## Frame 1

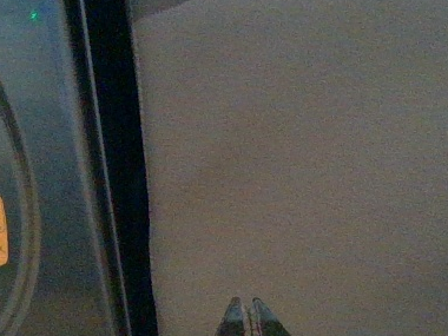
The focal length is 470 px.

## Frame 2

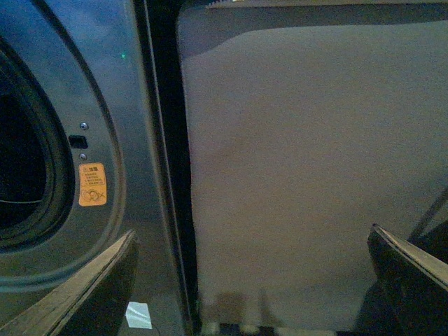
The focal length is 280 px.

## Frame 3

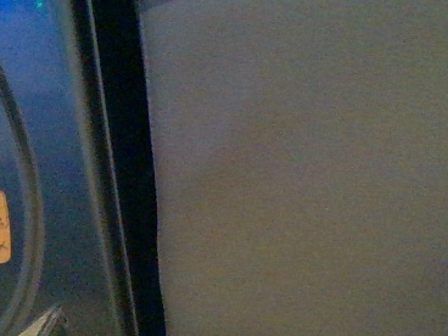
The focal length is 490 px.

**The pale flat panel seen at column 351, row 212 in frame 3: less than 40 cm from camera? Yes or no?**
Yes.

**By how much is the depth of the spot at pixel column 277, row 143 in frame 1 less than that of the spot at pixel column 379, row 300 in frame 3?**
4.6 cm.

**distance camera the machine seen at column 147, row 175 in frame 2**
31.7 cm.

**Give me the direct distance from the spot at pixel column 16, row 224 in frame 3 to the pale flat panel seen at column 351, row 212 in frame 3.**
22.0 cm.

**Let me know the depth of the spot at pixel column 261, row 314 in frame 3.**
35.6 cm.

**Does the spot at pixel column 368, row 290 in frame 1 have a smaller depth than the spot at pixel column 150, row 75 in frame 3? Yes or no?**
No.

